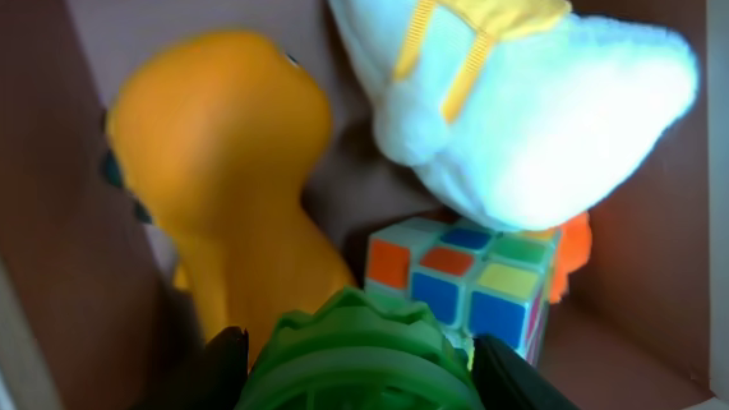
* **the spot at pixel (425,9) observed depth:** 118 mm
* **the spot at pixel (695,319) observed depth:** 135 mm
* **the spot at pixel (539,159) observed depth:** 121 mm
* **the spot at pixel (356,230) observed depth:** 189 mm
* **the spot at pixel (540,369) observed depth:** 162 mm
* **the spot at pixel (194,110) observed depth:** 119 mm
